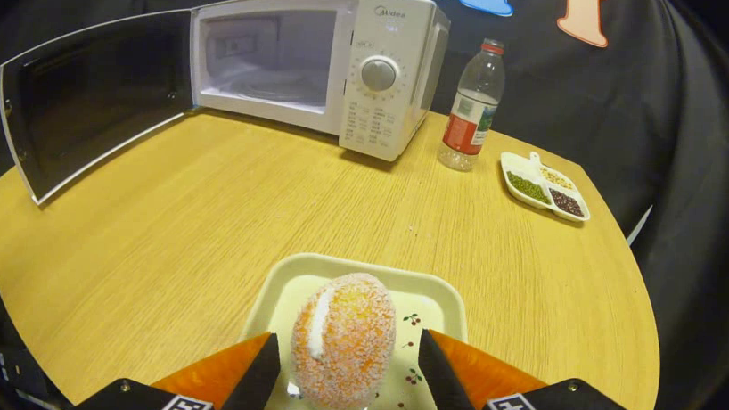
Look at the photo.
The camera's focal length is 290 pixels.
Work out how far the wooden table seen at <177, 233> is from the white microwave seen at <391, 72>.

It comes to 29.0 cm.

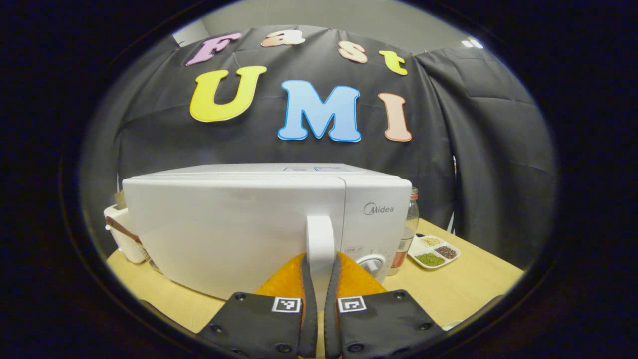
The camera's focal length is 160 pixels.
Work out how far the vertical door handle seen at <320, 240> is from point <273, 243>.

It comes to 5.2 cm.

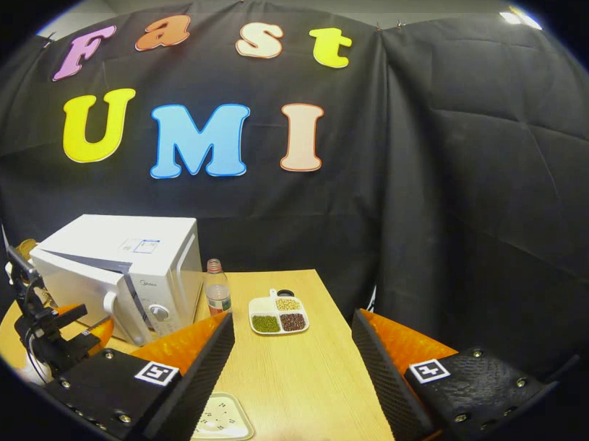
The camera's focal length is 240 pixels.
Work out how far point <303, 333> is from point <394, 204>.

It comes to 61.5 cm.

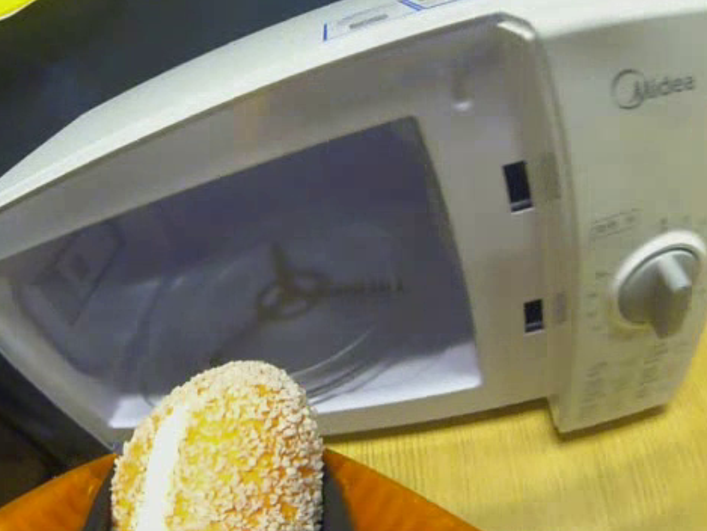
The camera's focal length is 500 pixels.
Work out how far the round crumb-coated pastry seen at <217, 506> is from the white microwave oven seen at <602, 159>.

It comes to 15.7 cm.

